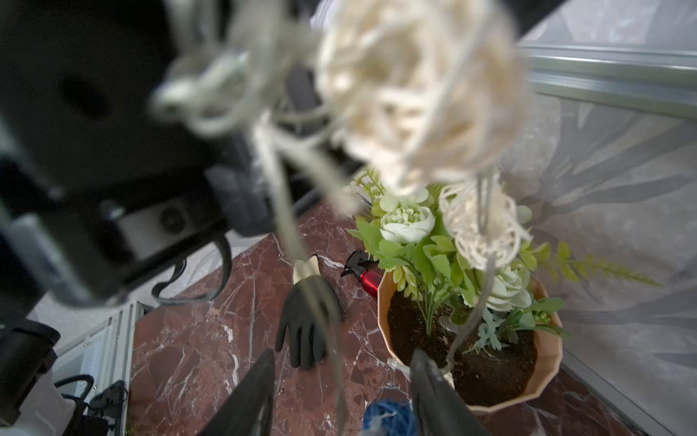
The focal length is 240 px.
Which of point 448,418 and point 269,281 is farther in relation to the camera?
point 269,281

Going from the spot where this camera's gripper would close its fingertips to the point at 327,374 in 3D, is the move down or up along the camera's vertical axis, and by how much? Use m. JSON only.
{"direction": "down", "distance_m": 0.220}

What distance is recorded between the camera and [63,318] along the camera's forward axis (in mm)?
651

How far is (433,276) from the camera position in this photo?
0.875 ft

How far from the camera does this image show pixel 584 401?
1.136ft

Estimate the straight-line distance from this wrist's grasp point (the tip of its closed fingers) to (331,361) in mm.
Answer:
425

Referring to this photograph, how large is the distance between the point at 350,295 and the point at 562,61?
47.5cm

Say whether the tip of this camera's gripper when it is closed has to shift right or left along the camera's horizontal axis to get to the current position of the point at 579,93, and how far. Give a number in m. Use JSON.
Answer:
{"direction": "right", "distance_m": 0.201}

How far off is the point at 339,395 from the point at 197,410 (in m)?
0.287

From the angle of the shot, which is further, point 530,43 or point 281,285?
point 281,285

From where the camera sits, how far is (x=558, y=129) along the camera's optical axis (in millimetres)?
264

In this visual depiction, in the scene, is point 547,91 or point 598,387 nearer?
point 547,91

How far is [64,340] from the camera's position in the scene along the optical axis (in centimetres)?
66.8

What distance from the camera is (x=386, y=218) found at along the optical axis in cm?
26.1

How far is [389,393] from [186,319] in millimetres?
522

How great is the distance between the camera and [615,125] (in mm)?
225

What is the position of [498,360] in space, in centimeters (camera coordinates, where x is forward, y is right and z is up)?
(30.0, 19.5, -16.1)

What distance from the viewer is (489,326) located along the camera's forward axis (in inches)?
11.18

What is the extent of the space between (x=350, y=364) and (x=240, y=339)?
25.8 centimetres

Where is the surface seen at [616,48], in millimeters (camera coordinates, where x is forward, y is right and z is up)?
(194, 220, 127)

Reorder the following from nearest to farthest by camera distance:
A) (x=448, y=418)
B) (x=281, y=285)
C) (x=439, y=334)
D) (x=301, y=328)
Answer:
1. (x=448, y=418)
2. (x=439, y=334)
3. (x=301, y=328)
4. (x=281, y=285)

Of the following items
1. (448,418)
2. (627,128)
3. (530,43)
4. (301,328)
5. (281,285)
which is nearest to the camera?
(448,418)

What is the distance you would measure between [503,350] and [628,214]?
190 mm

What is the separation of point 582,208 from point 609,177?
0.046 metres

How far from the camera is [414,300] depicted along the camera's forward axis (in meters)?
0.379

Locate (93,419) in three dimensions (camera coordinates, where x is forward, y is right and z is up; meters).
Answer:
(0.467, -0.473, -0.357)

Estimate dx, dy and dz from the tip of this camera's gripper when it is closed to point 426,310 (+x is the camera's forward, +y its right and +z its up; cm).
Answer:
(22.2, 11.1, -5.9)
